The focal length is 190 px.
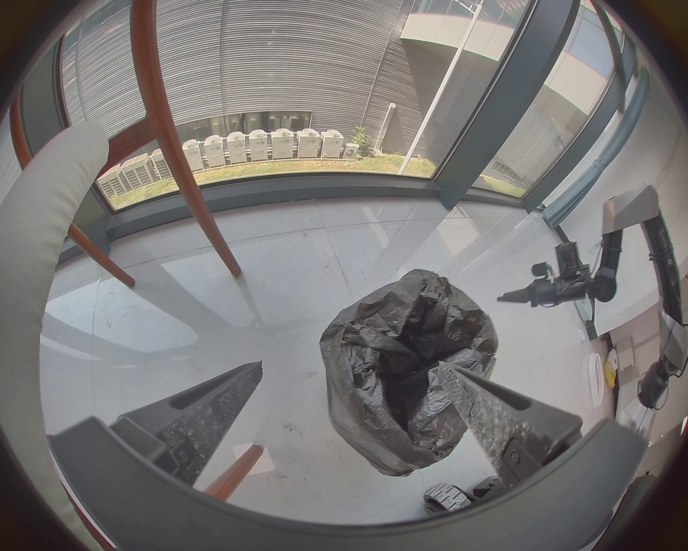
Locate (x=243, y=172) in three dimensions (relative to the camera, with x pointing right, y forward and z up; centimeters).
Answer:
(-33.8, 53.4, 34.7)

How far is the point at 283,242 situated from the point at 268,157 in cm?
30.5

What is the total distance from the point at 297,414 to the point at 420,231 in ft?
2.358

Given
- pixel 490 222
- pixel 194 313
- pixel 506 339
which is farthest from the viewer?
pixel 490 222

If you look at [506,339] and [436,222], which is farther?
[436,222]

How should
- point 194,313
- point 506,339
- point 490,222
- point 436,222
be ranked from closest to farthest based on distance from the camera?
point 194,313
point 506,339
point 436,222
point 490,222

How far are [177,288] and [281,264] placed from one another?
0.288 meters

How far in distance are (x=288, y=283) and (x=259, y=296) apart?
0.080 meters

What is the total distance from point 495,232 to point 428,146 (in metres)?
0.652

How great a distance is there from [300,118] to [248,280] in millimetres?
501

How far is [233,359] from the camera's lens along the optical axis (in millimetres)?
349

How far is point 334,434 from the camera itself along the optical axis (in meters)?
0.325

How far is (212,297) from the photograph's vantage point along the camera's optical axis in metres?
0.398

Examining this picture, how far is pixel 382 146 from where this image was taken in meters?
0.635

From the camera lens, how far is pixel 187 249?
1.430 ft

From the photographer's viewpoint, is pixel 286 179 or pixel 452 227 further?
pixel 452 227

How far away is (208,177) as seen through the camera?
487 millimetres

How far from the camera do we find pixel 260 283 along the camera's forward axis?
446mm

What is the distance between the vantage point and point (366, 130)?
21.91 inches

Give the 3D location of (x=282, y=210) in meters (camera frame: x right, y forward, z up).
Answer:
(-0.202, 0.582, 0.217)

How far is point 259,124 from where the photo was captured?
42.5 centimetres

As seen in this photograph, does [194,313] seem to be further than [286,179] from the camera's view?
No

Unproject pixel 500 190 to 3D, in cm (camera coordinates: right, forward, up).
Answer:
(123.8, 112.3, 67.5)
